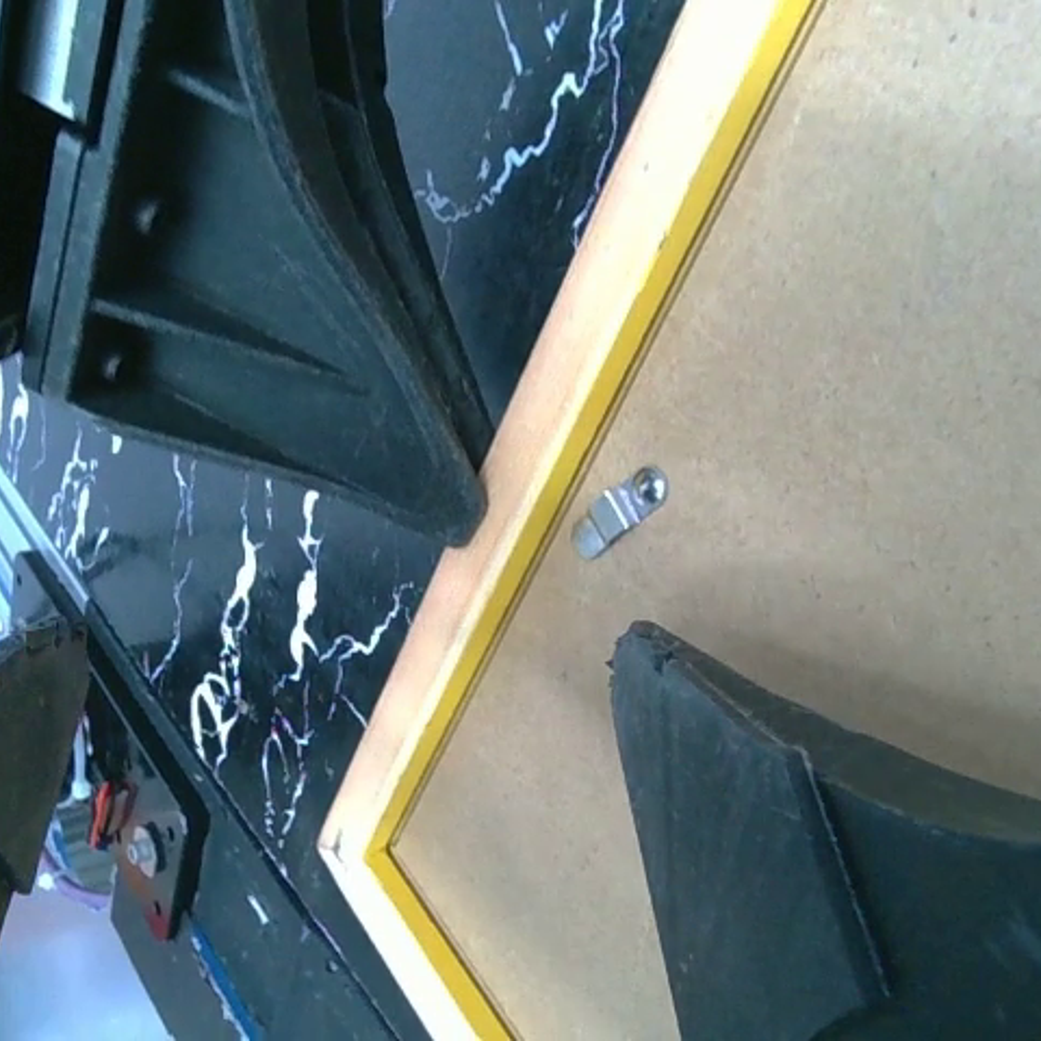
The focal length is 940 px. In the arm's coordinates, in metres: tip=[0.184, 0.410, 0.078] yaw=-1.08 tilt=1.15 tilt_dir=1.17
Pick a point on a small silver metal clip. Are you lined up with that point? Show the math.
Small silver metal clip: pixel (627, 499)
Where the gripper would land if lowered vertically: (554, 609)
Gap right in the image ≈ 0.017 m
Gap up in the image ≈ 0.021 m
Image right, in the arm's axes = (cos(yaw), sin(yaw)) = (cos(-1.08), sin(-1.08)) = (0.471, -0.882)
Image up, in the arm's axes = (-sin(yaw), cos(yaw)) = (0.882, 0.471)
Move = gap right × image right + gap up × image up = 0.017 × (0.471, -0.882) + 0.021 × (0.882, 0.471) = (0.027, -0.005) m
New position = tip + move = (0.184, 0.410) + (0.027, -0.005) = (0.211, 0.405) m
Length of the move = √(0.027² + (-0.005)²) = 0.027 m
Lined up (within 0.02 m)? 0.027 ≥ 0.02, so no
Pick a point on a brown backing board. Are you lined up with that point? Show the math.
Brown backing board: pixel (966, 410)
Where the gripper would land if lowered vertically: (554, 609)
Gap right in the image ≈ 0.070 m
Gap up in the image ≈ 0.035 m
Image right, in the arm's axes = (cos(yaw), sin(yaw)) = (cos(-1.08), sin(-1.08)) = (0.471, -0.882)
Image up, in the arm's axes = (-sin(yaw), cos(yaw)) = (0.882, 0.471)
Move = gap right × image right + gap up × image up = 0.070 × (0.471, -0.882) + 0.035 × (0.882, 0.471) = (0.064, -0.045) m
New position = tip + move = (0.184, 0.410) + (0.064, -0.045) = (0.248, 0.365) m
Length of the move = √(0.064² + (-0.045)²) = 0.078 m
Lined up (within 0.02 m)? 0.078 ≥ 0.02, so no
